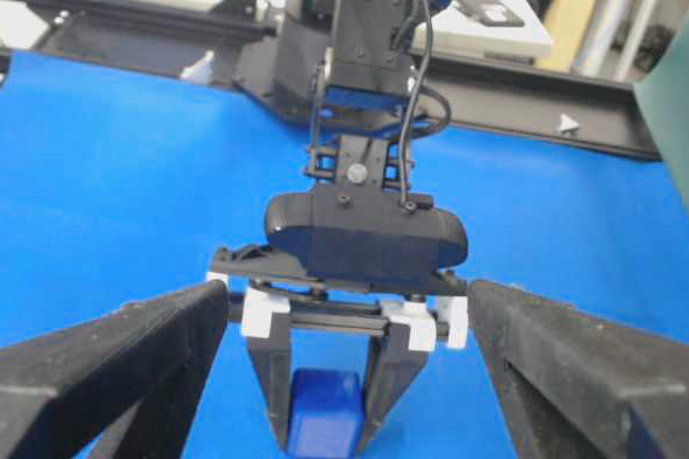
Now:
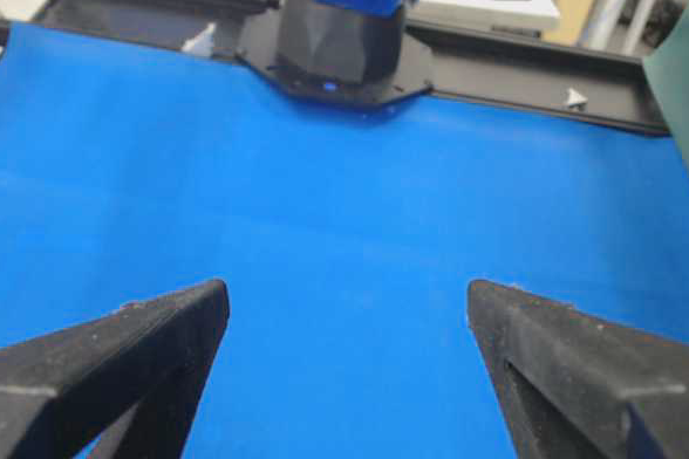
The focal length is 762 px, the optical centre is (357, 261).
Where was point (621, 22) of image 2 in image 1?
[614, 48]
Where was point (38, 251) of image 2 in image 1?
[37, 275]
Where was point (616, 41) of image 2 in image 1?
[609, 67]
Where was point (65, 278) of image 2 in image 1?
[63, 302]
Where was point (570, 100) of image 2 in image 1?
[562, 125]
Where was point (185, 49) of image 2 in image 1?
[184, 77]
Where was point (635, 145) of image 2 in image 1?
[627, 170]
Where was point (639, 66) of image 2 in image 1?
[630, 92]
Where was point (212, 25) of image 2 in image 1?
[211, 53]
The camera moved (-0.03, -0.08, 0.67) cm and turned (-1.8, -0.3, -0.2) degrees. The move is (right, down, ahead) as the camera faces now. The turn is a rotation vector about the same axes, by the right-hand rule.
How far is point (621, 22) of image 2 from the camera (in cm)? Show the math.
In image 1: (614, 48)
Lens distortion: small
With the camera's turn undone = (614, 48) rotated by (1.8, 0.3, 0.2) degrees = (622, 22)
Shift in x = 622 - 621 = 1 px, too small to triangulate
Depth ~ 309.8 cm
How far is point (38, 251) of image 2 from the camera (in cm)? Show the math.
In image 1: (37, 275)
Lens distortion: small
With the camera's turn undone = (37, 275) rotated by (1.8, 0.3, 0.2) degrees = (42, 250)
Shift in x = 42 - 38 = 4 px, too small to triangulate
Depth ~ 54.5 cm
